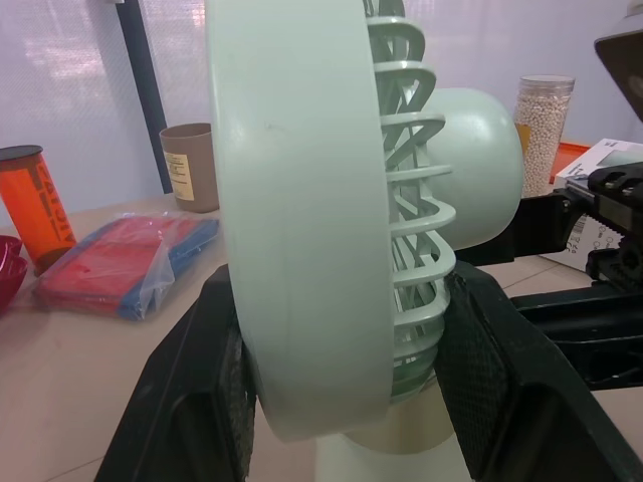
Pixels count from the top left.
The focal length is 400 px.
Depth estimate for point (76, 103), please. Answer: Depth: 0.684 meters.
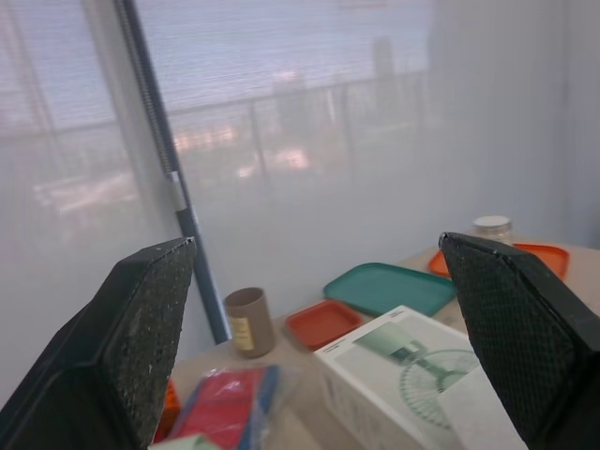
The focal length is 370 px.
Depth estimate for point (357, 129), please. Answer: Depth: 0.959 meters.
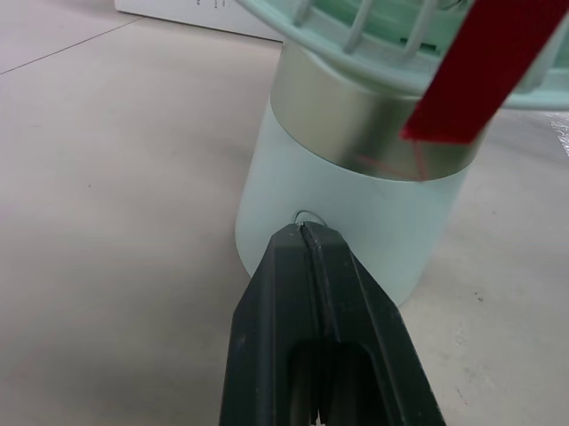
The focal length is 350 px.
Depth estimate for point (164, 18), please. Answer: Depth: 0.333 meters.
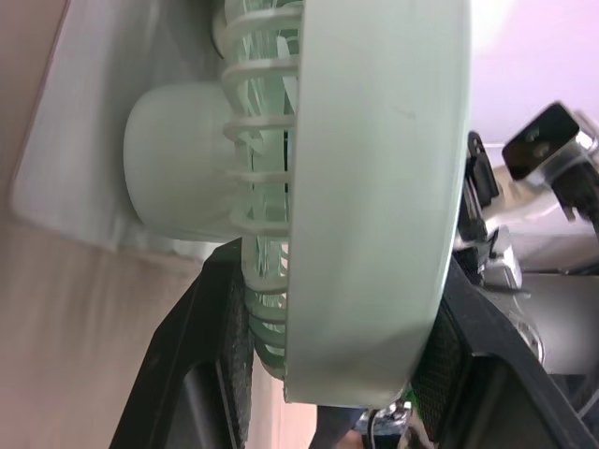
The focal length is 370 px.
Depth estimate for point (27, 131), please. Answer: Depth: 0.074 meters.
